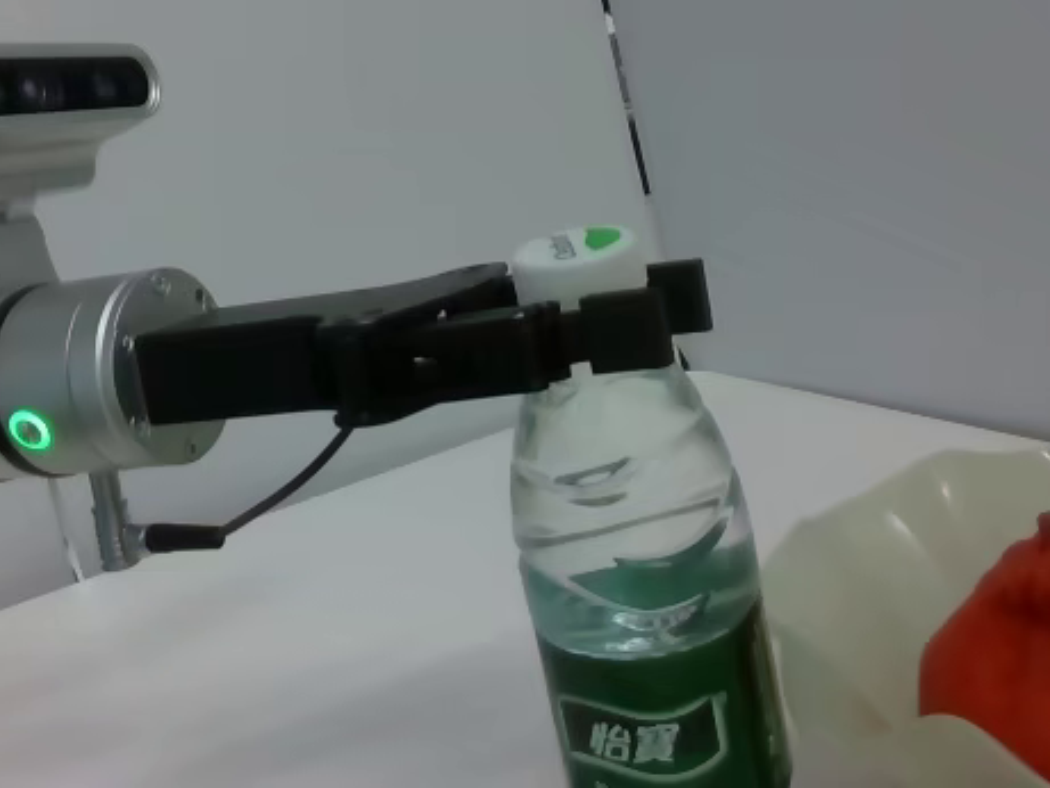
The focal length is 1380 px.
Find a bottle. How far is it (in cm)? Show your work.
Location: (634, 536)
Edges: (530, 601), (757, 563)
Apparent size = √((757 − 530)² + (601 − 563)²) = 230 px
Physical size ≈ 6.1 cm
Distance from the camera = focal length × physical size ÷ apparent size = 1380 × 6.1 ÷ 230 = 36.6 cm
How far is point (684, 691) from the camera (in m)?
0.347
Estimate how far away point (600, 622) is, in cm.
35.0
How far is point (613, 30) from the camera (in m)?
0.886
